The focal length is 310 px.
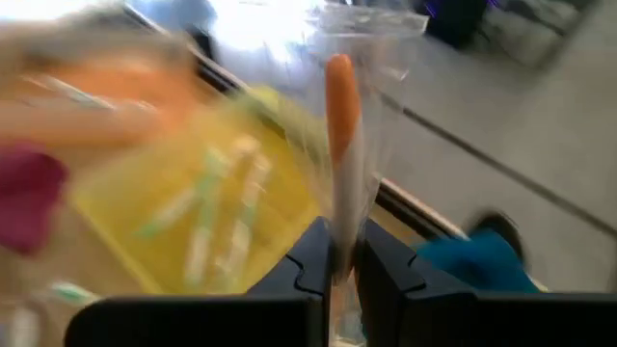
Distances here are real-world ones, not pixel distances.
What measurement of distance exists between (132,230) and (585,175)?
2144mm

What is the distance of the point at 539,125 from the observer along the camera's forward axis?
1.927m

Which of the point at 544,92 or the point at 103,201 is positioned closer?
the point at 103,201

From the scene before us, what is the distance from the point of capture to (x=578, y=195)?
1579 mm

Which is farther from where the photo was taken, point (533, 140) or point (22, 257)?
point (533, 140)

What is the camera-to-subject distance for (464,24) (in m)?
2.420

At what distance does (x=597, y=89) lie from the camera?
2251mm

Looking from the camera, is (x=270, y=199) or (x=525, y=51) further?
(x=525, y=51)

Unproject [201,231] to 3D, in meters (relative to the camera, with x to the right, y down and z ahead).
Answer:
(-0.124, 0.064, 0.339)

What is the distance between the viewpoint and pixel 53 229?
0.328 m

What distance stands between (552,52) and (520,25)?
1.155 feet

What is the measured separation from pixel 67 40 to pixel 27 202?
0.286 metres

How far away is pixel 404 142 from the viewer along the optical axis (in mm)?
1726

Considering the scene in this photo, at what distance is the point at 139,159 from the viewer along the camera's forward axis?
0.330 metres

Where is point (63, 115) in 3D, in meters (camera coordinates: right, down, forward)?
(-0.296, -0.068, 0.362)

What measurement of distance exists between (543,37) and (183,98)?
10.649ft

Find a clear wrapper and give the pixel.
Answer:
(339, 135)

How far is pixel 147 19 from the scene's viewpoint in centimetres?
57.4
